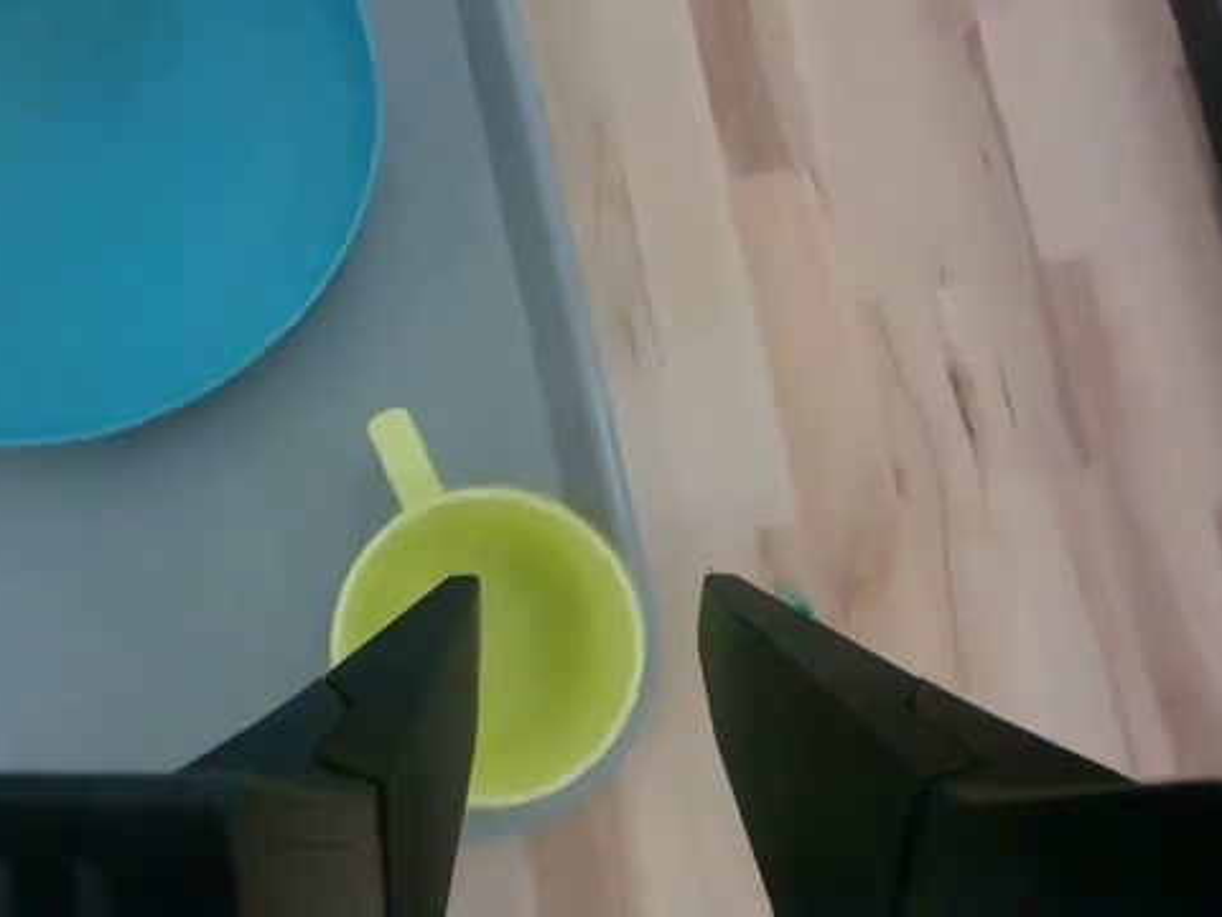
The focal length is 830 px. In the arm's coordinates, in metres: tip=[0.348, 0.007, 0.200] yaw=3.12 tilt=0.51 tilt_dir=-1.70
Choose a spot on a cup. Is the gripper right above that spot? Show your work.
Cup: pixel (563, 620)
Going straight down, the gripper lands at: (507, 595)
Error right in the image: about 0.019 m
Error up in the image: about -0.009 m
Image right, in the arm's axes = (cos(yaw), sin(yaw)) = (cos(3.12), sin(3.12)) = (-1.000, 0.022)
Image up, in the arm's axes = (-sin(yaw), cos(yaw)) = (-0.022, -1.000)
Move = error right * image right + error up * image up = 0.019 * (-1.000, 0.022) + (-0.009) * (-0.022, -1.000) = (-0.019, 0.009) m
Goal = tip + move = (0.348, 0.007) + (-0.019, 0.009) = (0.329, 0.016) m
Distance to move = sqrt((-0.019)^2 + 0.009^2) = 0.021 m
Lined up (within 0.02 m)? 0.021 >= 0.02, so no
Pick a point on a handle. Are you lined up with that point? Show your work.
Handle: pixel (398, 444)
Going straight down, the gripper lands at: (507, 595)
Error right in the image: about -0.037 m
Error up in the image: about 0.044 m
Image right, in the arm's axes = (cos(yaw), sin(yaw)) = (cos(3.12), sin(3.12)) = (-1.000, 0.022)
Image up, in the arm's axes = (-sin(yaw), cos(yaw)) = (-0.022, -1.000)
Move = error right * image right + error up * image up = -0.037 * (-1.000, 0.022) + 0.044 * (-0.022, -1.000) = (0.036, -0.045) m
Goal = tip + move = (0.348, 0.007) + (0.036, -0.045) = (0.384, -0.038) m
Distance to move = sqrt(0.036^2 + (-0.045)^2) = 0.058 m
Lined up (within 0.02 m)? 0.058 >= 0.02, so no
